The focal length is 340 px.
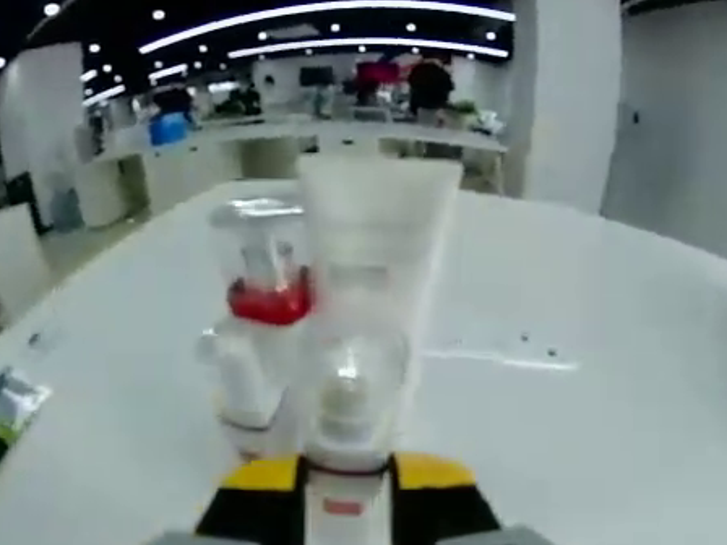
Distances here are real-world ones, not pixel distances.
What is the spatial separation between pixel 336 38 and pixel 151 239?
5380 millimetres

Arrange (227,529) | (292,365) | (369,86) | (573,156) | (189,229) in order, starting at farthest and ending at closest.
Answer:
(369,86) > (573,156) > (189,229) > (292,365) > (227,529)

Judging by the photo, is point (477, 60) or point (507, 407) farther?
point (477, 60)

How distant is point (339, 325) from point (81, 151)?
13.323 feet

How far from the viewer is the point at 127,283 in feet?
1.308

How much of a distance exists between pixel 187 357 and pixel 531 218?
674 mm

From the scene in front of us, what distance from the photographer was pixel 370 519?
6.33 inches

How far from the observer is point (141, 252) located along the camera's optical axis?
487mm

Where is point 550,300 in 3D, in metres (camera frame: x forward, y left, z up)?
(0.374, -0.232, -0.030)

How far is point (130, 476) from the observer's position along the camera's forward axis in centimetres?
16.4

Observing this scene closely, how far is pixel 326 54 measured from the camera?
449.3 centimetres

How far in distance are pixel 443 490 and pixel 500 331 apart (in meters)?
0.276

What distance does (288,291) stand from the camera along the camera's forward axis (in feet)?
0.455

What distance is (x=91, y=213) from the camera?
265.0 cm

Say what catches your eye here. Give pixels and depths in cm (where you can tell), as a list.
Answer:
- clear cap [356, 393]
- tall white tube [378, 236]: 12.3 cm

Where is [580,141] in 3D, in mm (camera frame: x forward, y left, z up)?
(1941, -1544, 966)

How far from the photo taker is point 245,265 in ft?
0.455

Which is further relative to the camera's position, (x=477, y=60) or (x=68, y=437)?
(x=477, y=60)
